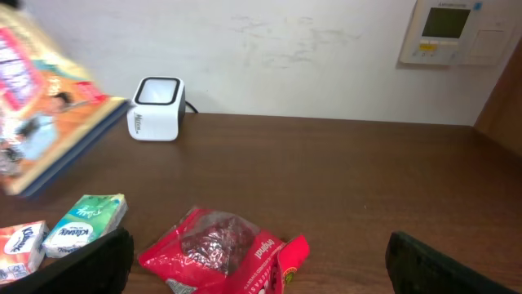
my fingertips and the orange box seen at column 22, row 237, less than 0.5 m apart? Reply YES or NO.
YES.
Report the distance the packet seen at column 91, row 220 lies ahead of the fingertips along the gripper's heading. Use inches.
6.0 in from the fingertips.
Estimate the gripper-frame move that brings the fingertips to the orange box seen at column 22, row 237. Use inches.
You'd move 9.1 in left, 4.5 in down and 4.8 in forward.
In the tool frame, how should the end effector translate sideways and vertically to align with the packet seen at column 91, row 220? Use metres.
The in-plane displacement from the gripper axis to the packet seen at column 91, row 220 amounts to 0.181 m left and 0.119 m down.
